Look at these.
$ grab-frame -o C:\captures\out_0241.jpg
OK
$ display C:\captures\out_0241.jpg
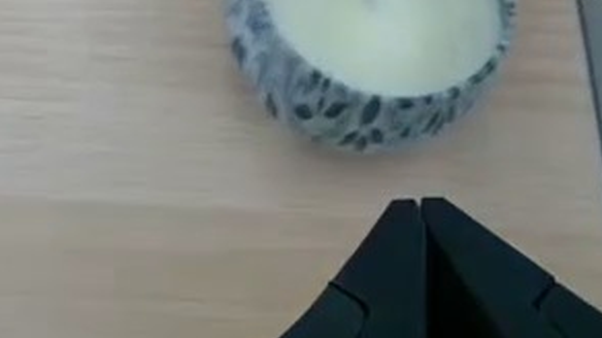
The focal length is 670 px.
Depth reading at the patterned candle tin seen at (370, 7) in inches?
5.4 inches.
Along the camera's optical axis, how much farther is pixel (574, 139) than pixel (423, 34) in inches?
1.4 inches.
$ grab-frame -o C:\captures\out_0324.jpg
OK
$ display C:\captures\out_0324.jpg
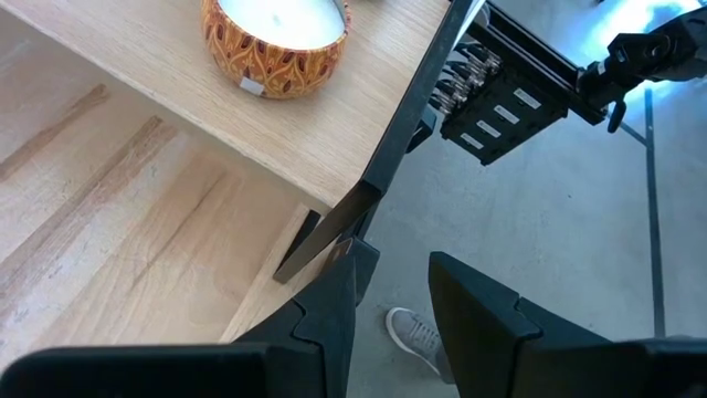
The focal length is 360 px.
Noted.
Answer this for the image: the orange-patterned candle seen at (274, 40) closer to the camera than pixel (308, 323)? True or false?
False.
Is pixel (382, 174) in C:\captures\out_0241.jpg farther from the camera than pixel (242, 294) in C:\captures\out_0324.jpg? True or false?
False.
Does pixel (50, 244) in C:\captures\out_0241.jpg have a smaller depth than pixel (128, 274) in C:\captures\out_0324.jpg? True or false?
True.
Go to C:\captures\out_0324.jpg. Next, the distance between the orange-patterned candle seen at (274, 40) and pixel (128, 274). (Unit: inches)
8.0 inches.
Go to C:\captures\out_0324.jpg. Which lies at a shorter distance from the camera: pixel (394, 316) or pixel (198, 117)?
Pixel (198, 117).
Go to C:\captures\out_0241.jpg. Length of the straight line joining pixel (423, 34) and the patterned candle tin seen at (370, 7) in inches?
0.5 inches.
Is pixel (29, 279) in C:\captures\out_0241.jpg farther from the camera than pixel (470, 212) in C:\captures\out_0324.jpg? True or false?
False.
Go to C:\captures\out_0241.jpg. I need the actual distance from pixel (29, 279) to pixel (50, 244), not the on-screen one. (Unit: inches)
0.3 inches.
